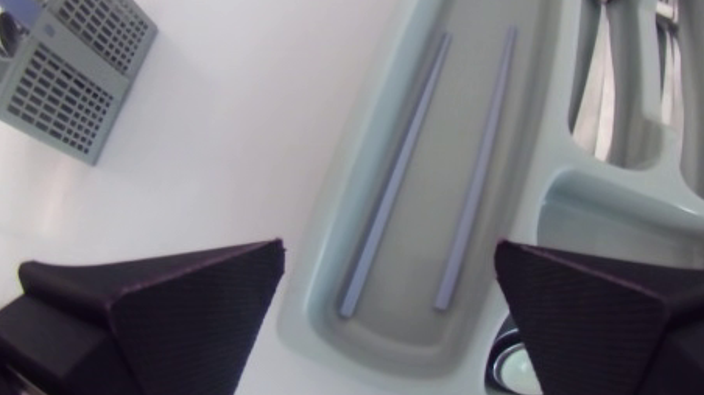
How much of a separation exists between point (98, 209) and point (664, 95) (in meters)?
0.425

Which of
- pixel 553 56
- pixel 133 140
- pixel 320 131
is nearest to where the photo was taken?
pixel 553 56

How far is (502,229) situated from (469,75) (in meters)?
0.100

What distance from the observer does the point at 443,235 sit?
0.178 m

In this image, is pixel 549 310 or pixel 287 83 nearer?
pixel 549 310

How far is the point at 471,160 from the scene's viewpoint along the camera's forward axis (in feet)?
0.602

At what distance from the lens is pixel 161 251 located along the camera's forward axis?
0.216 meters

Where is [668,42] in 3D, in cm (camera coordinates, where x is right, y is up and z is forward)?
(22.0, 10.3, 15.5)

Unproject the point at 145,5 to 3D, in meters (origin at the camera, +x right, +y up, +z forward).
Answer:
(-0.232, 0.197, 0.295)

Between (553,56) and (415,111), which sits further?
(415,111)

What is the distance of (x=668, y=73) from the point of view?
0.153 meters

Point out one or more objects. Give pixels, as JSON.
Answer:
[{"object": "basket", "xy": [73, 59]}]

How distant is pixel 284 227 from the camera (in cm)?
20.0

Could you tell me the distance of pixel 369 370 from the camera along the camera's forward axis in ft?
0.467

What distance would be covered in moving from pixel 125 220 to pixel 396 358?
21.4cm

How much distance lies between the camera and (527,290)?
3.15 inches

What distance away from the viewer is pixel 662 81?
154 millimetres

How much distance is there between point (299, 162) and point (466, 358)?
0.139m
